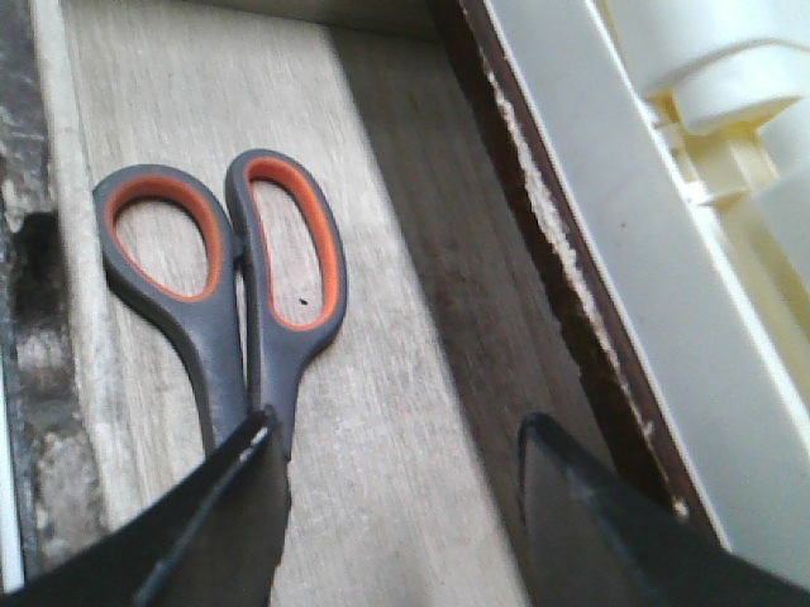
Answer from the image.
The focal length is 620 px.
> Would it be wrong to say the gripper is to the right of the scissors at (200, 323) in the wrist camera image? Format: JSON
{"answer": "no"}
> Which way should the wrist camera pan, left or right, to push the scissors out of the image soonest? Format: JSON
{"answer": "right"}
